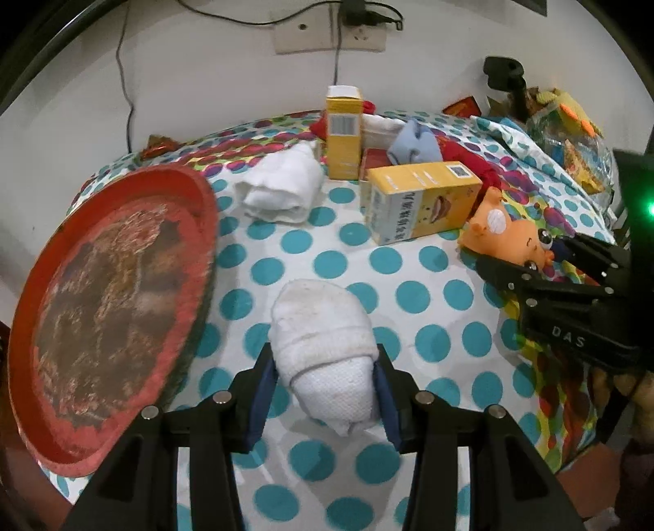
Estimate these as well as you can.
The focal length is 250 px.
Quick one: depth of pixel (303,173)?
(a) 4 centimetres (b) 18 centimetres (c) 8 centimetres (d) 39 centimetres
b

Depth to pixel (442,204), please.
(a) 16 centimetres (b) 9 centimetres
a

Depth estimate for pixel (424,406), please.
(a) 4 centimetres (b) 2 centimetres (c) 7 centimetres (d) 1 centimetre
c

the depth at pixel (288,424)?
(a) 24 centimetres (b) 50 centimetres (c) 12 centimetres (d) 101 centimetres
c

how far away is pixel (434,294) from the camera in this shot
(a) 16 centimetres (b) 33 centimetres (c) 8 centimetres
a

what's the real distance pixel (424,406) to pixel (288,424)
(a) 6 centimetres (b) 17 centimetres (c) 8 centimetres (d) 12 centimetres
c

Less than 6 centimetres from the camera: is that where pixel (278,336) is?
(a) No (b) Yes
a

